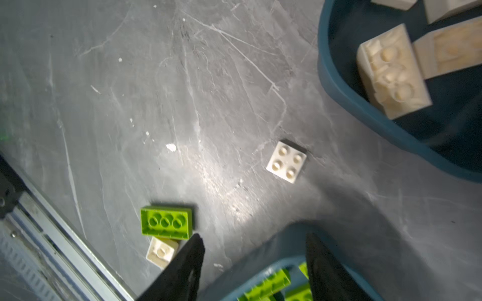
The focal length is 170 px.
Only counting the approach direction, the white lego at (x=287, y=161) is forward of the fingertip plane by 0.086 meters.
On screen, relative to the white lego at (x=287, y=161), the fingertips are lower.
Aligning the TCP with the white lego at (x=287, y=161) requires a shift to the right.
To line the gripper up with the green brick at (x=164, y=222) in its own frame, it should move 0.104 meters left and 0.084 meters down.
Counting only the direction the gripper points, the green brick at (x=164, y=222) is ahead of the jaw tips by 0.084 meters.
